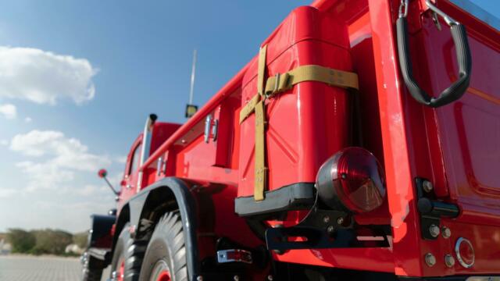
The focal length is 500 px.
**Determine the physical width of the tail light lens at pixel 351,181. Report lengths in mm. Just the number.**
120

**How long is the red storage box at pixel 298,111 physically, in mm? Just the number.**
466

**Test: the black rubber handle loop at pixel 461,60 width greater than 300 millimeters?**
No

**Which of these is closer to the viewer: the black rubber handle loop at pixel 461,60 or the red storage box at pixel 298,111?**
black rubber handle loop

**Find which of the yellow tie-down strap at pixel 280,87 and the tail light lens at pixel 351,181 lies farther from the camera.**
yellow tie-down strap

